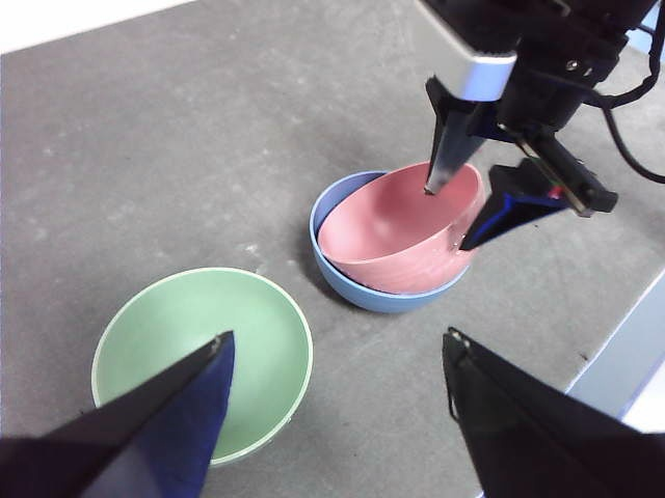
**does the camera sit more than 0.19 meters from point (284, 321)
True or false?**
True.

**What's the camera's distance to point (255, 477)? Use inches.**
13.9 inches.

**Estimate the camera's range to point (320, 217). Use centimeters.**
44.1 centimeters.

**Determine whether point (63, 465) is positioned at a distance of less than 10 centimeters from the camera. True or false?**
True.

